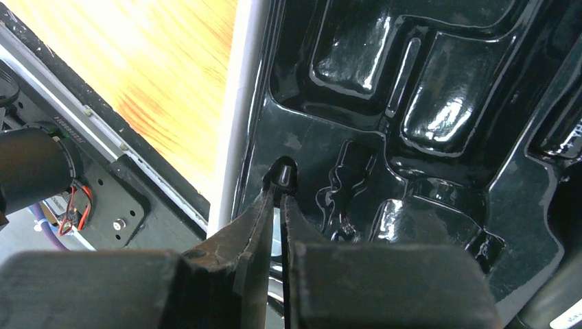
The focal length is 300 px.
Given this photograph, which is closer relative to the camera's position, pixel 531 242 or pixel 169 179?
pixel 531 242

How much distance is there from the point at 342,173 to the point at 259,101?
0.051 metres

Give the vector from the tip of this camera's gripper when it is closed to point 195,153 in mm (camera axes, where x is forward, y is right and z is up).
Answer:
(75, -64, 25)

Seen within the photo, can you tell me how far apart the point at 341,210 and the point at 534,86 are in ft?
0.297

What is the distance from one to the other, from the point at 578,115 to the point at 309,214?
11.1 cm

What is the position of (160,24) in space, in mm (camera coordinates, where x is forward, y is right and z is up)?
(199, -86, 94)

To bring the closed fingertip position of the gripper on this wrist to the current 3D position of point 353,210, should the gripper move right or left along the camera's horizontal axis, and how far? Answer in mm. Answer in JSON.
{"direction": "right", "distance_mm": 38}

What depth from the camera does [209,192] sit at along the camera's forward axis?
232 mm

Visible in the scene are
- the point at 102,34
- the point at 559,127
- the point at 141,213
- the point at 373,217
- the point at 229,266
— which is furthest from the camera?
the point at 141,213

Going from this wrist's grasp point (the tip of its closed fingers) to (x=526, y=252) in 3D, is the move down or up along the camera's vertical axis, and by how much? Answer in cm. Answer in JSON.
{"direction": "down", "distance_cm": 2.0}

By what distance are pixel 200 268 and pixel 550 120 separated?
12.8 cm

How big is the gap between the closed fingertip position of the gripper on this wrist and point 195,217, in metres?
0.131

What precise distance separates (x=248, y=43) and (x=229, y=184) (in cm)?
6.7

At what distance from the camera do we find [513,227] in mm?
121

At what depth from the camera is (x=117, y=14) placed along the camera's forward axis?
208mm

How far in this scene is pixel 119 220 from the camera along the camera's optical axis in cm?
27.2

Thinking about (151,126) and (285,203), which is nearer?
(285,203)

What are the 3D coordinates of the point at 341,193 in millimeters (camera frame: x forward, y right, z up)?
(143, 26, -15)

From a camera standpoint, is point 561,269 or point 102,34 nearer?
point 561,269

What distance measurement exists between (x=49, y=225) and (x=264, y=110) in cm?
32.0

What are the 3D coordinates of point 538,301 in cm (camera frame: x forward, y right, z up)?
(12.9, 11.0, -6.1)

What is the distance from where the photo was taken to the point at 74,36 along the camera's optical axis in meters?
0.227

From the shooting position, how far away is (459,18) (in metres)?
0.111

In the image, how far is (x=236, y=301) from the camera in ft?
0.202

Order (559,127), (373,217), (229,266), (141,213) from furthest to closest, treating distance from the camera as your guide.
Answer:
(141,213) → (373,217) → (559,127) → (229,266)

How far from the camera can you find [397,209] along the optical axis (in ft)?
0.444

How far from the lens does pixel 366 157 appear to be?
0.443ft
